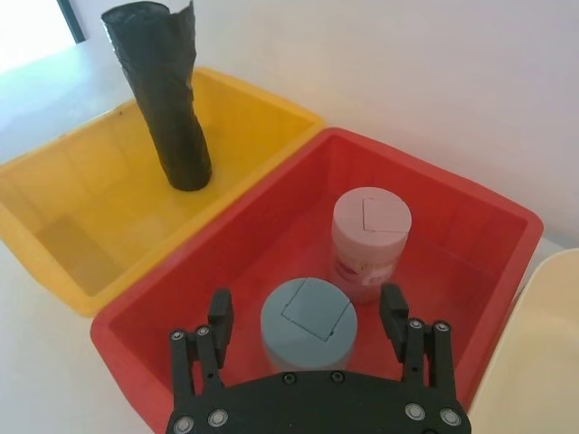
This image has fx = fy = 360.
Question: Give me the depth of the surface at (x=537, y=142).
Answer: around 10.9 inches

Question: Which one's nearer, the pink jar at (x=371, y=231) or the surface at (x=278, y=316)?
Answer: the surface at (x=278, y=316)

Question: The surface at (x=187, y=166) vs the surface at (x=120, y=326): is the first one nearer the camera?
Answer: no

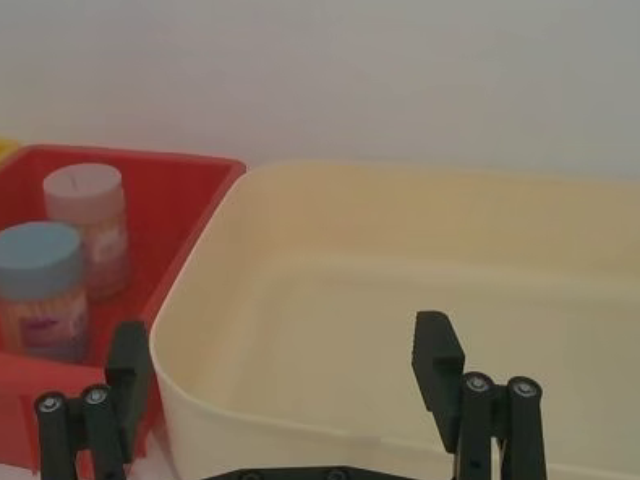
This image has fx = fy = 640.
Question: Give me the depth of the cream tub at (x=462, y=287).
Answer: around 17.3 inches

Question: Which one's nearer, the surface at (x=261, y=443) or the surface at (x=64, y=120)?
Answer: the surface at (x=261, y=443)

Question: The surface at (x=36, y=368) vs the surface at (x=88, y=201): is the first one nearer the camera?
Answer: yes

